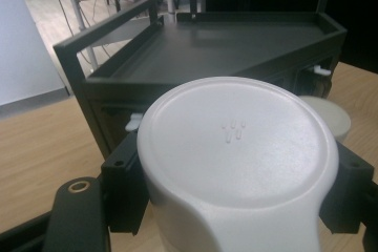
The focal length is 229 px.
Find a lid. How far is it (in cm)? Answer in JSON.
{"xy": [235, 142], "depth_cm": 7.1}
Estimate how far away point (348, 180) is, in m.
0.069
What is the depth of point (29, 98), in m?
1.576
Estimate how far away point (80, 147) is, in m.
0.339
